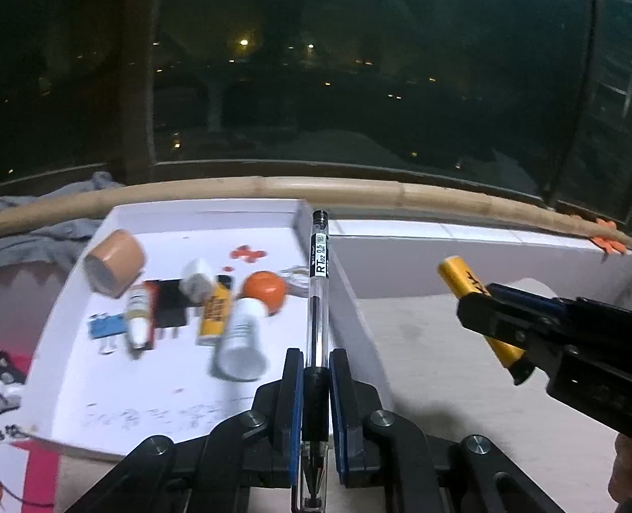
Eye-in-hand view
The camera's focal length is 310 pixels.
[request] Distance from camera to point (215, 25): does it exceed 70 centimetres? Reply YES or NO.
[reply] NO
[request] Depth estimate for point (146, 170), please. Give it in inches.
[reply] 16.3
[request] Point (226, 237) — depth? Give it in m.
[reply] 0.381
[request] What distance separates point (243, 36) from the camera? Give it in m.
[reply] 0.357
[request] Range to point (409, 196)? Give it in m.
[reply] 0.465
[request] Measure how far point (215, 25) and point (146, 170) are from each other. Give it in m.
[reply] 0.240
